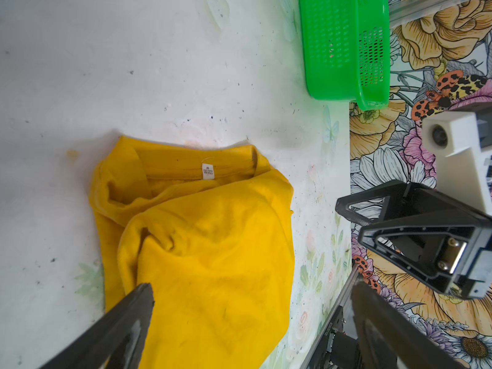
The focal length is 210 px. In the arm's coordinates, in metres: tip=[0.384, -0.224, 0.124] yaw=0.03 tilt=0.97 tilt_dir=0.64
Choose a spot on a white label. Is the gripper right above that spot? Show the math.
White label: at (206, 167)
Going straight down, the gripper lands at: (173, 262)
Offset right in the image ≈ 0.056 m
Offset up in the image ≈ 0.063 m
Image right, in the arm's axes = (cos(yaw), sin(yaw)) = (cos(0.03), sin(0.03)) = (1.000, 0.030)
Image up, in the arm's axes = (-sin(yaw), cos(yaw)) = (-0.030, 1.000)
Move = offset right · image right + offset up · image up = 0.056 · (1.000, 0.030) + 0.063 · (-0.030, 1.000) = (0.054, 0.065) m
Target = tip + move = (0.384, -0.224) + (0.054, 0.065) = (0.438, -0.159) m
Length of the move = √(0.054² + 0.065²) = 0.085 m
Lined up (within 0.02 m)? 0.085 ≥ 0.02, so no
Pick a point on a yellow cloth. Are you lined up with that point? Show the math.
Yellow cloth: at (194, 236)
Going straight down, the gripper lands at: (173, 262)
Offset right in the image ≈ 0.007 m
Offset up in the image ≈ 0.016 m
Image right, in the arm's axes = (cos(yaw), sin(yaw)) = (cos(0.03), sin(0.03)) = (1.000, 0.030)
Image up, in the arm's axes = (-sin(yaw), cos(yaw)) = (-0.030, 1.000)
Move = offset right · image right + offset up · image up = 0.007 · (1.000, 0.030) + 0.016 · (-0.030, 1.000) = (0.007, 0.016) m
Target = tip + move = (0.384, -0.224) + (0.007, 0.016) = (0.391, -0.208) m
Length of the move = √(0.007² + 0.016²) = 0.017 m
Lined up (within 0.02 m)? 0.017 < 0.02, so yes
